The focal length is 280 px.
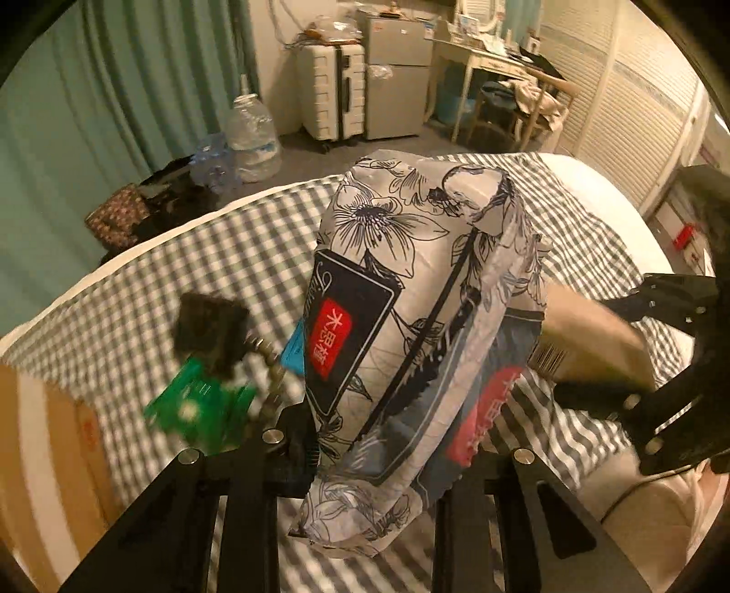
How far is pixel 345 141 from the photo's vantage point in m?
1.411

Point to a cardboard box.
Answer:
(41, 456)

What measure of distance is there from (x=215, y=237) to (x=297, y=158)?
1.305 meters

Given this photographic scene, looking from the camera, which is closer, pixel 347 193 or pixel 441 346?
pixel 441 346

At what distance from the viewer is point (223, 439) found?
6.70 inches

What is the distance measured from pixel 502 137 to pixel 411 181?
2.127m

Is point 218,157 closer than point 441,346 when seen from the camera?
No

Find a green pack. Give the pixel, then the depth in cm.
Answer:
(200,405), 16.6 cm

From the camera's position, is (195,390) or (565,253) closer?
(195,390)

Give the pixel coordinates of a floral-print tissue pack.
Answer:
[410, 273]

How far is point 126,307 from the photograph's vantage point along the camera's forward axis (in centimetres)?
22.3

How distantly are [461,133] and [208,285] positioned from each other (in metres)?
1.901

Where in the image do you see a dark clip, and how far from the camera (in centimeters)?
(210, 329), 18.8 centimeters

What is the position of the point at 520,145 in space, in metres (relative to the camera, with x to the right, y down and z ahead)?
(1.005, -1.005, 1.245)

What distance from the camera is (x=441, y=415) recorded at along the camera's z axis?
5.1 centimetres

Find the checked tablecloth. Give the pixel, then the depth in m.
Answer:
(136, 283), 0.233 m

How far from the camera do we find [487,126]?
143.6 cm

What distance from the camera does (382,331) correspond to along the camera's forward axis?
0.198 ft

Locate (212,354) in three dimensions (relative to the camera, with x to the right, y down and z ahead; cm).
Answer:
(-10.7, 3.3, 19.1)

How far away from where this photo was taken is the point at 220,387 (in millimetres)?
185

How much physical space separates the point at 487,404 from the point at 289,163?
5.000ft

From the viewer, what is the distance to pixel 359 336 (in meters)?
0.064
